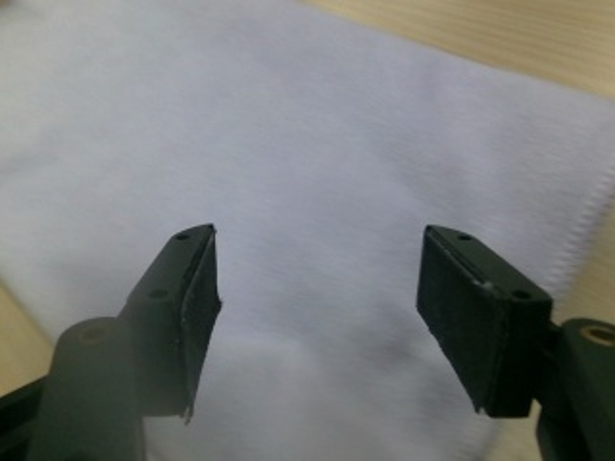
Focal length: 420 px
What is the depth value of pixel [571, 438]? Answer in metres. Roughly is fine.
0.06 metres from the camera.
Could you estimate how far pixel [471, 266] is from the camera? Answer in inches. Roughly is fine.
Its depth is about 3 inches.
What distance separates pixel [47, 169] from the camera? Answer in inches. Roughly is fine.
8 inches, roughly.
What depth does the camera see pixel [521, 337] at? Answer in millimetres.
I'd say 72 millimetres.
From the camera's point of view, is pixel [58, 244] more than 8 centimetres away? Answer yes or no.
Yes
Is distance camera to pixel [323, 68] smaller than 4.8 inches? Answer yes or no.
No
